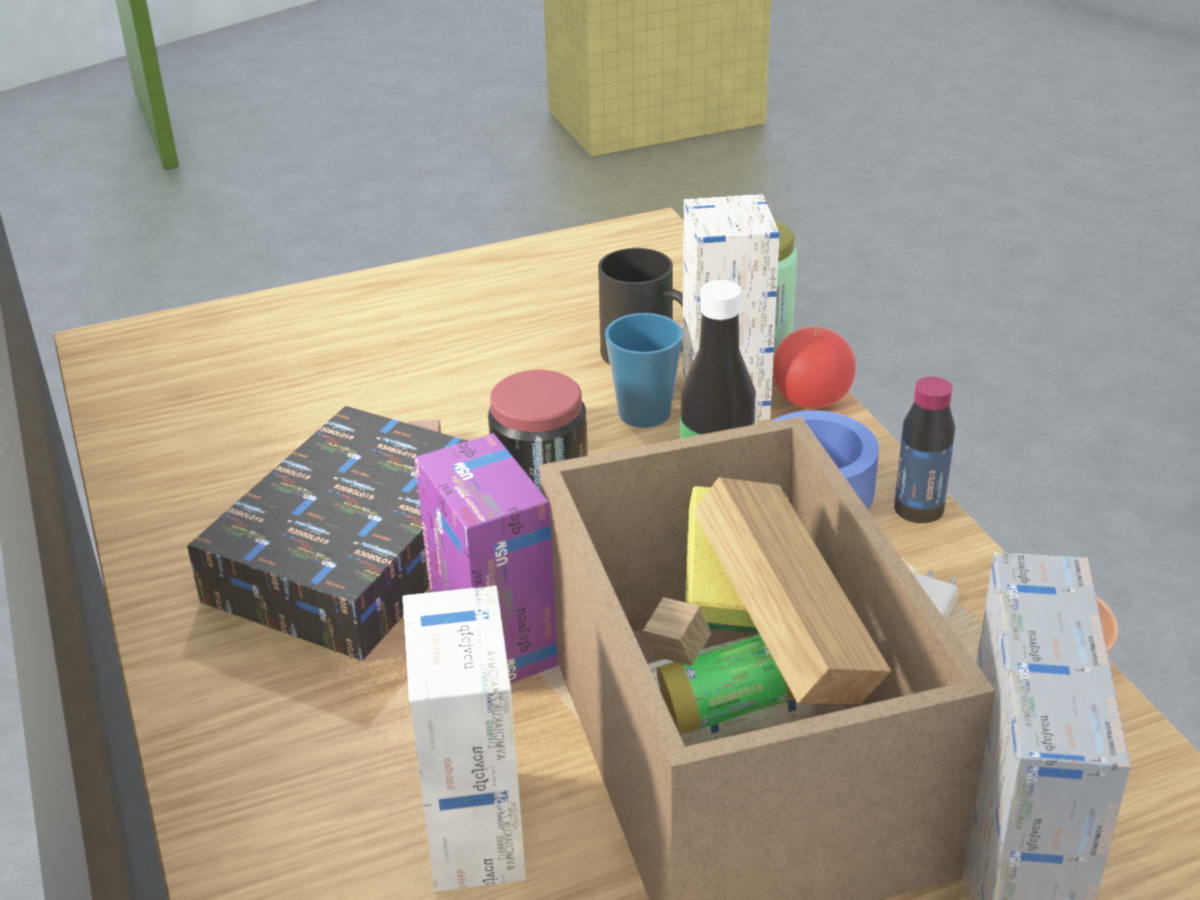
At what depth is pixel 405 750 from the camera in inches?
43.60

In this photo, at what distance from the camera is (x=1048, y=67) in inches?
152.39

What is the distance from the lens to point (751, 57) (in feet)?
11.526

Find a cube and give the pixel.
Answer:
(677, 631)

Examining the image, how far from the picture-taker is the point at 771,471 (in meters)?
1.146

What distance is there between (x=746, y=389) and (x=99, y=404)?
65.8 centimetres

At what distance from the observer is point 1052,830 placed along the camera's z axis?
85.1 cm

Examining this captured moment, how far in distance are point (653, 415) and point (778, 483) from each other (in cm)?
28.5

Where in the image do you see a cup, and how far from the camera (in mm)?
(644, 371), 1385 mm

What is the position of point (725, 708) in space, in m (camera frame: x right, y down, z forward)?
(0.081, 0.167, 0.995)

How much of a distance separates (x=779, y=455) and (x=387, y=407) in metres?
0.471

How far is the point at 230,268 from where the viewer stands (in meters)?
3.115

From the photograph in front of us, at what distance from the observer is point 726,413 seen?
3.946 ft

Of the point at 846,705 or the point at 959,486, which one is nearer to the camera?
the point at 846,705

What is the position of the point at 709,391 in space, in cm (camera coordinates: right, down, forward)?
(8.5, -4.6, 119.9)

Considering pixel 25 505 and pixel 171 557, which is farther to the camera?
pixel 171 557

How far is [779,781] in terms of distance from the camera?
896 millimetres

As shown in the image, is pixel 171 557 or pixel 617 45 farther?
pixel 617 45

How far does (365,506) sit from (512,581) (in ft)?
0.636
